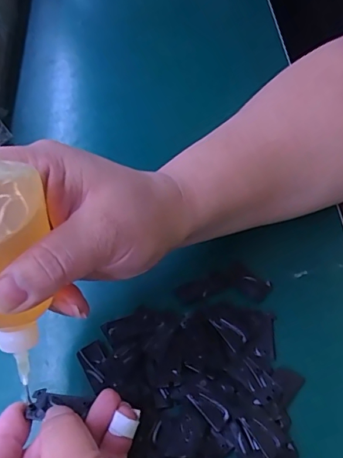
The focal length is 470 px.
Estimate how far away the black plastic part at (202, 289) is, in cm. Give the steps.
Opposite edges: (177, 299), (229, 276)
Real size ≈ 3.9 cm
Apparent size = √((229 - 177)² + (299 - 276)²) = 57 px
Depth = focal length × real size / apparent size = 470 × 3.9 / 57 = 32.2 cm
